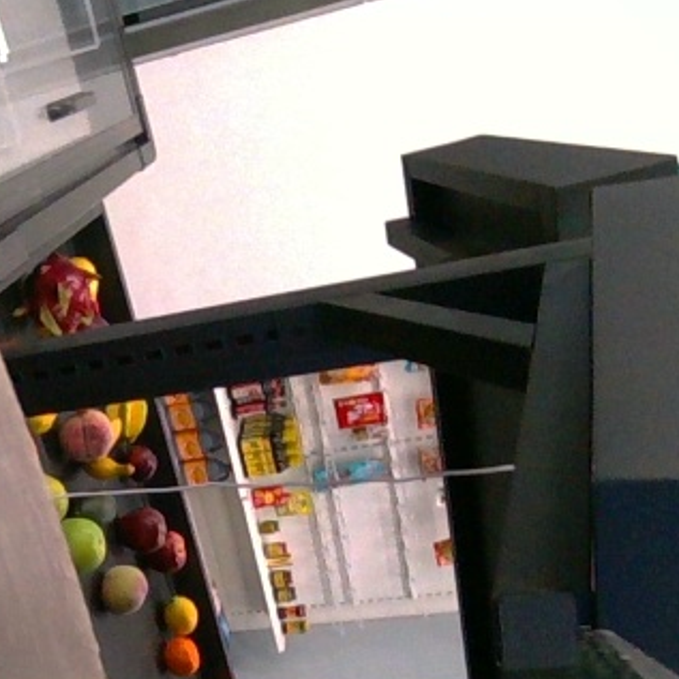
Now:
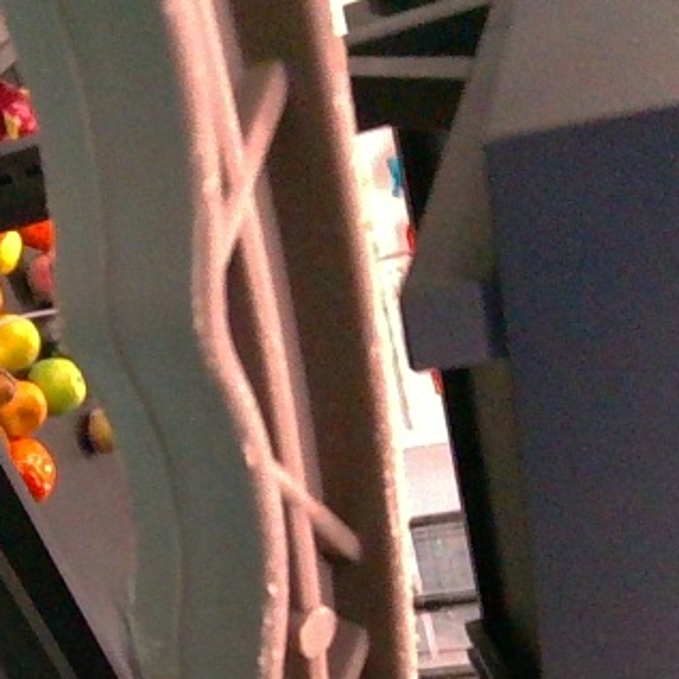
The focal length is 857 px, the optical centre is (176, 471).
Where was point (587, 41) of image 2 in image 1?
[673, 377]
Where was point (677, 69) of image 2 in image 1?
out of view
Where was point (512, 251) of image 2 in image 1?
[610, 580]
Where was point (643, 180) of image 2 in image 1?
out of view
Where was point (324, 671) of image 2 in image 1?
moved
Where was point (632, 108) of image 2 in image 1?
out of view
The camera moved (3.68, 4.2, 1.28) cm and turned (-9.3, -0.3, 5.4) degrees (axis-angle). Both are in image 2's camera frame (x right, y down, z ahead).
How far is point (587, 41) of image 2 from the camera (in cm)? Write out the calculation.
In image 1: (673, 377)
Lens distortion: small
Corrected for the turn = (673, 377) rotated by (9.3, 0.3, -5.4) degrees = (679, 183)
Disparity in y = 183 − 41 = 142 px
Pixels from centre = 183 − 471 = -288 px
Depth = (focal length × move down − pixels from centre × move ahead) / disparity = (857 × 4.2 − (-288) × 1.28) / 142 = (3599.4 − (-368.64)) / 142 = 3968.04 / 142 = 27.9 cm
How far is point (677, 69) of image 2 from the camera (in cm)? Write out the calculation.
In image 1: out of view, so can't triangulate
Estimated depth ≈ 23.1 cm
